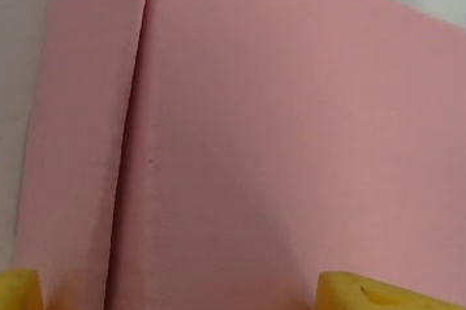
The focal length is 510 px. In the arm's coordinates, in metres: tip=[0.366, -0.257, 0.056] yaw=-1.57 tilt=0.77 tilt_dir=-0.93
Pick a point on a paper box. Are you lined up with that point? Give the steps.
Paper box: at (302, 132)
Where the gripper would land if lowered vertically: (178, 294)
Offset right in the image ≈ 0.025 m
Offset up in the image ≈ 0.029 m
Image right, in the arm's axes = (cos(yaw), sin(yaw)) = (cos(-1.57), sin(-1.57)) = (0.001, -1.000)
Image up, in the arm's axes = (-sin(yaw), cos(yaw)) = (1.000, 0.001)
Move = offset right × image right + offset up × image up = 0.025 × (0.001, -1.000) + 0.029 × (1.000, 0.001) = (0.029, -0.025) m
Goal = tip + move = (0.366, -0.257) + (0.029, -0.025) = (0.395, -0.282) m
Length of the move = √(0.029² + (-0.025)²) = 0.038 m
Lined up (within 0.02 m)? 0.038 ≥ 0.02, so no
